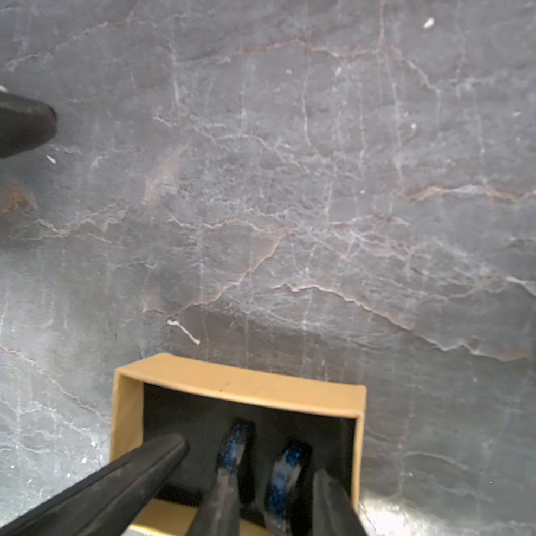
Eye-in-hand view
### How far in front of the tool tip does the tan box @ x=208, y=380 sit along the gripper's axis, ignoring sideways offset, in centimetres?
That'd be 2.8 centimetres.

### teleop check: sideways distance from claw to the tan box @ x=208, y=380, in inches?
Roughly 0.9 inches to the left for the tan box @ x=208, y=380.

